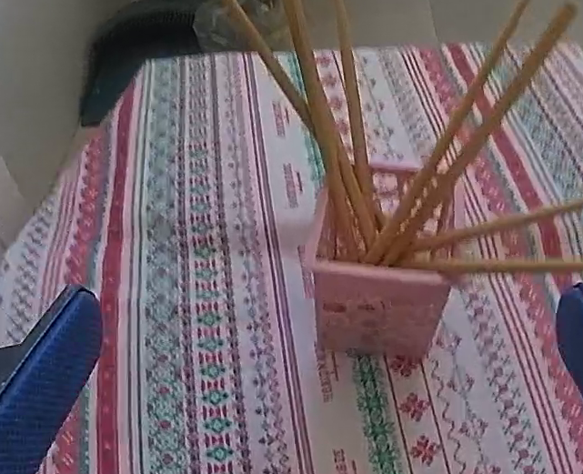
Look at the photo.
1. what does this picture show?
it shows a pink container of thin wooden sticks on a patterned tablecloth, seen between two blue gripper fingers.
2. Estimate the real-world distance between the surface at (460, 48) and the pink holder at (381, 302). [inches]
Straight-line distance, the surface at (460, 48) to the pink holder at (381, 302): 12.5 in.
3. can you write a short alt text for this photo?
a pink holder with thin wooden sticks on a striped, patterned tablecloth.
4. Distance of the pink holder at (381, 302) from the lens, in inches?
Looking through the camera, the pink holder at (381, 302) is about 11.5 in away.
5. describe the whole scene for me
a square pink holder sits on a table covered with a white, red, green and grey striped cloth, with several thin wooden sticks poking out at different angles. blue gripper fingers show at the left and right edges. behind the table there's something dark and a bit of clear plastic.
